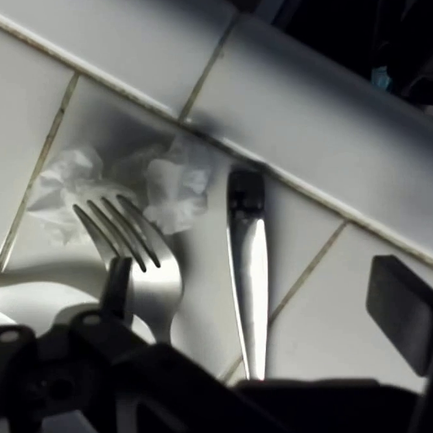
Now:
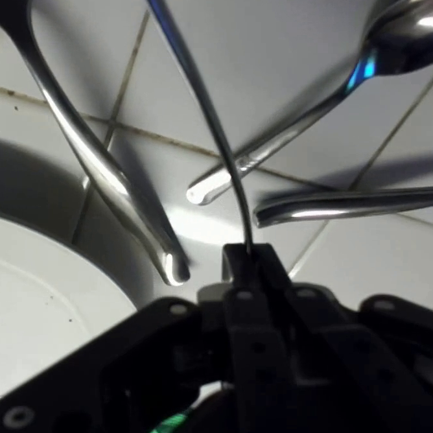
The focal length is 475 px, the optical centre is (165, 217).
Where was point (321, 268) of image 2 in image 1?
out of view
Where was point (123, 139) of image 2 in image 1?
hidden
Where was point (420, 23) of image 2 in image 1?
out of view
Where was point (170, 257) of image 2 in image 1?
out of view
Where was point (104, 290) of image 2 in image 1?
out of view
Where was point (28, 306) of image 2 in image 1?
out of view
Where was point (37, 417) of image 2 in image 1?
on the gripper
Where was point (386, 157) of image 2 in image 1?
out of view
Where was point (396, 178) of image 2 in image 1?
out of view
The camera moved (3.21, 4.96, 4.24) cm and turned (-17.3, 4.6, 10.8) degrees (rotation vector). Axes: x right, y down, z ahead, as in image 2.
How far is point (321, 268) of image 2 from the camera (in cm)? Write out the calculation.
In image 1: out of view, so can't triangulate
Depth by eye ≈ 24.6 cm
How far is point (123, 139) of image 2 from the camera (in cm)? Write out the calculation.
In image 1: hidden, so can't triangulate
Depth by eye ≈ 19.4 cm
